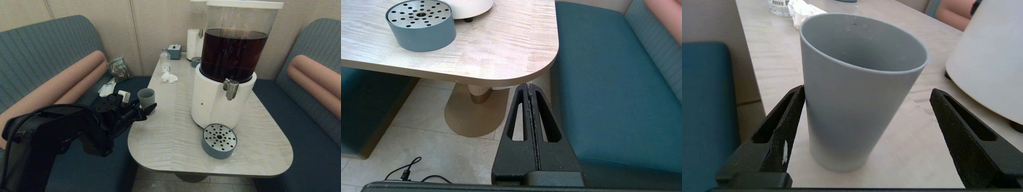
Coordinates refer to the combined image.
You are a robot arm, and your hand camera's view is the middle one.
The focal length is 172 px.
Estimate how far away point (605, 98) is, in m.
0.70
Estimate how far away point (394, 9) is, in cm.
33.3
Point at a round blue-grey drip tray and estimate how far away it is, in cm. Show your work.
Position in the image: (421, 25)
Edge pixels: (392, 32), (453, 18)
Size in the image = √((453 − 392)² + (32 − 18)²) = 63 px
Real size ≈ 11.5 cm
Depth = focal length × real size / size in the image = 172 × 11.5 / 63 = 31.4 cm
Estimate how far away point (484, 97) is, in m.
1.08
